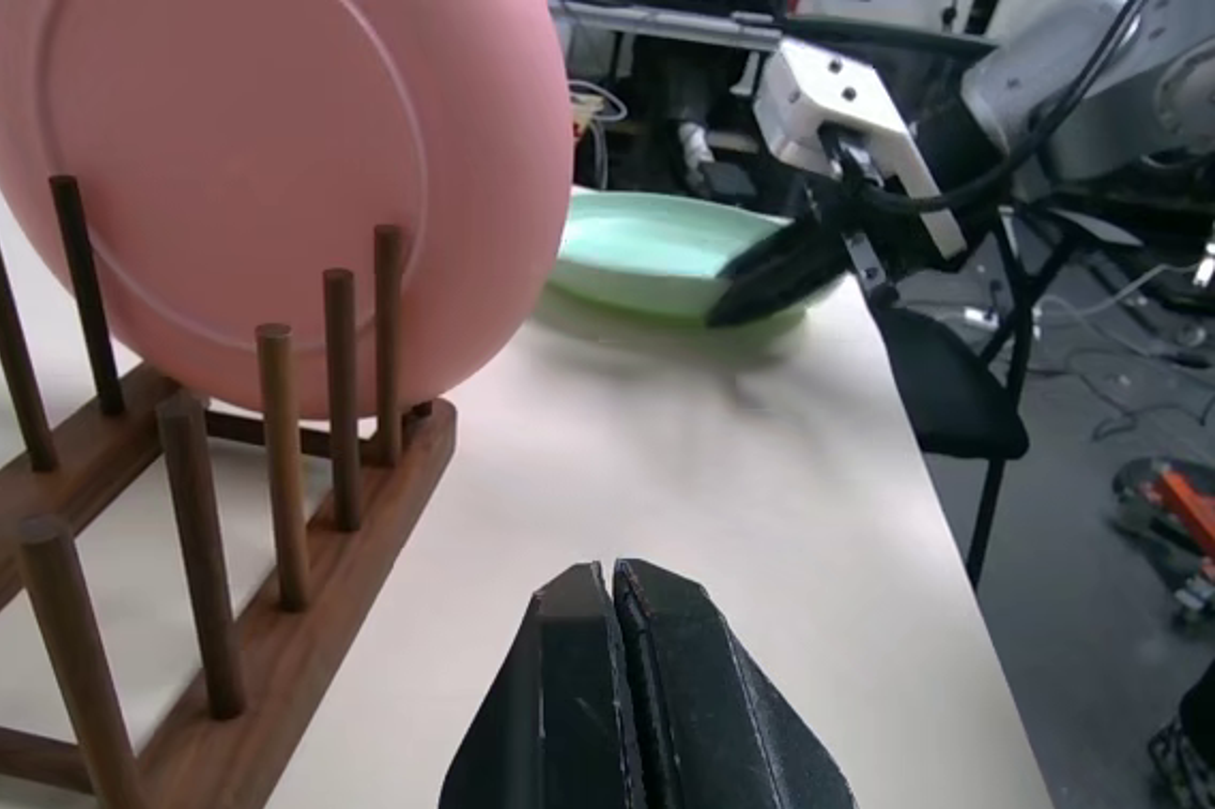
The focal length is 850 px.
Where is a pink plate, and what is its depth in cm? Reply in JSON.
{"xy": [242, 138], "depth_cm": 24.1}
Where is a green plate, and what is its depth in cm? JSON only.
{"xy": [642, 240], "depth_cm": 55.6}
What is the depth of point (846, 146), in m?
0.33
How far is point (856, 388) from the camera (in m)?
0.41
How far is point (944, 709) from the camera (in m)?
0.25
